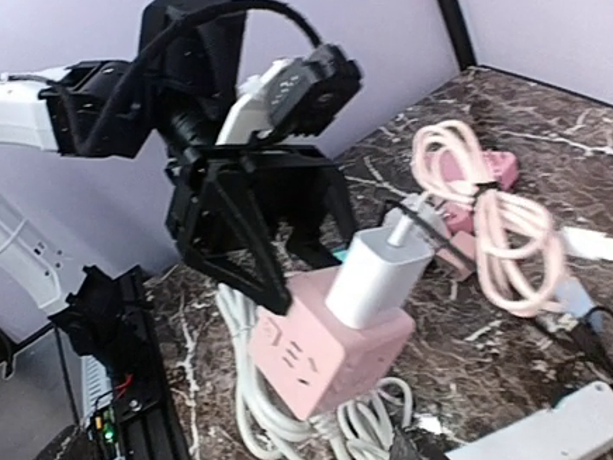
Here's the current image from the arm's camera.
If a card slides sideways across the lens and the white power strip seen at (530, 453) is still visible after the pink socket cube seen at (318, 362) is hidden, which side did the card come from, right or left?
left

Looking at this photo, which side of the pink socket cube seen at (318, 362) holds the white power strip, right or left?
right

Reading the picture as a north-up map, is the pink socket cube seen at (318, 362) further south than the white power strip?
no

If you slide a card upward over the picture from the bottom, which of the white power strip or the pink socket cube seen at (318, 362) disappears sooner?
the white power strip

